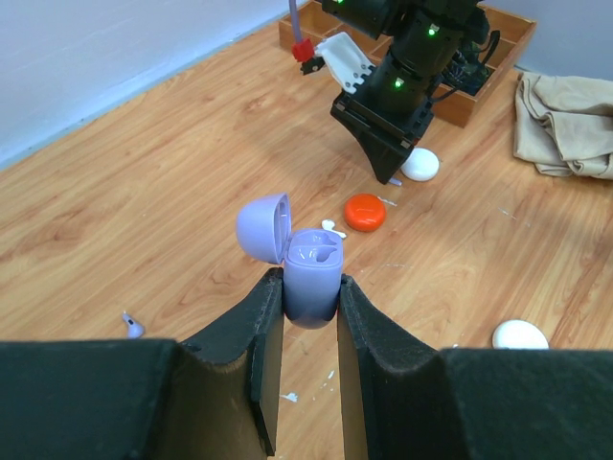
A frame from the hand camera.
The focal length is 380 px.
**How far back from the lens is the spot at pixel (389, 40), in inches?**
Around 23.0in.

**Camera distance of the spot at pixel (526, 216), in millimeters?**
Maybe 456mm.

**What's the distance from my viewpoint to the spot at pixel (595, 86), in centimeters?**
Its depth is about 53.9cm.

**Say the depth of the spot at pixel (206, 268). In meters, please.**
I'd estimate 0.413m.

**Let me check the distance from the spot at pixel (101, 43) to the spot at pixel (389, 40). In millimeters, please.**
Somewhere around 429mm.

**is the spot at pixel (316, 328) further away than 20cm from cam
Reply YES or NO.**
NO.

